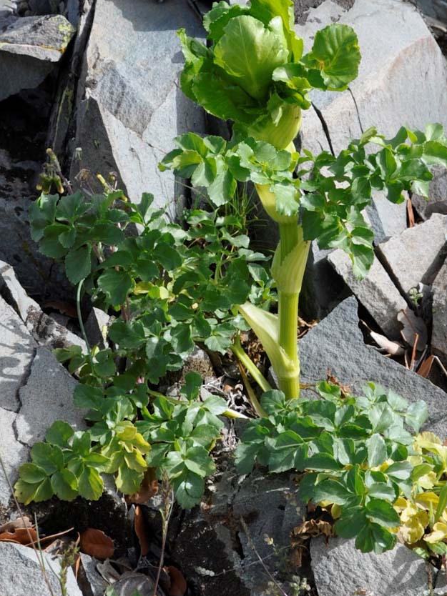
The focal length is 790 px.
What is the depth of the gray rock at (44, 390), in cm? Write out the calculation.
Edge pixels: (39, 346), (39, 440)
Physical size ≈ 35.8 cm
Size in the image = 440 - 346 = 94 px
Depth = focal length × physical size / size in the image = 790 × 35.8 / 94 = 300.9 cm
